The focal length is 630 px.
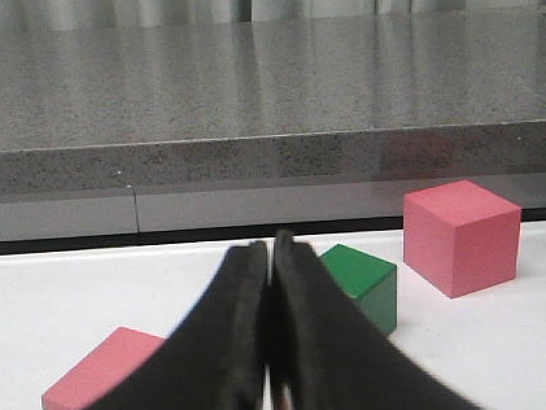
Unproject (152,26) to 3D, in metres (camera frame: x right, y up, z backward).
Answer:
(-0.219, 0.322, -1.125)

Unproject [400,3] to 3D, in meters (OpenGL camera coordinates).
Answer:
(0.229, 0.363, -1.119)

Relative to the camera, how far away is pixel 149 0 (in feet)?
3.617

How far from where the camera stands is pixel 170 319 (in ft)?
1.546

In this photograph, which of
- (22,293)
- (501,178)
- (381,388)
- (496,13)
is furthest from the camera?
(496,13)

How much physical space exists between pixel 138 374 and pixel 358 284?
0.340 m

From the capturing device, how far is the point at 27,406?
1.311 feet

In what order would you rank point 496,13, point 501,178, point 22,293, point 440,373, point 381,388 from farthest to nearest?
1. point 496,13
2. point 501,178
3. point 22,293
4. point 440,373
5. point 381,388

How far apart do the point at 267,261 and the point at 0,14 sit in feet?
3.819

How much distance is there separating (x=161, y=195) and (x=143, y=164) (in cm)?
3.6

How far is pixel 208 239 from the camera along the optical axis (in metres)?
0.581

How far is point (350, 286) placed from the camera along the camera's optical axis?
40.7 centimetres

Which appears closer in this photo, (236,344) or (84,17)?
(236,344)

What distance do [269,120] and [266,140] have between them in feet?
0.146

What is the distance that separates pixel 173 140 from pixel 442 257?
23.3cm

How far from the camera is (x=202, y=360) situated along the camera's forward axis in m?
0.080

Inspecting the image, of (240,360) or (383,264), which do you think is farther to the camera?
(383,264)

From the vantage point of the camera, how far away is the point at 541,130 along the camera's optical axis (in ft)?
1.749

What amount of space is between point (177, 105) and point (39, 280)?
210mm

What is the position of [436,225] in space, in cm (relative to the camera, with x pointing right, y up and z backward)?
(11.9, -1.4, -46.9)

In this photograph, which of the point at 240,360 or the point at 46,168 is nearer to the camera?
the point at 240,360

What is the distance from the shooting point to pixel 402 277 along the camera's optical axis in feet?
1.657

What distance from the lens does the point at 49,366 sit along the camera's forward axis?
1.417ft
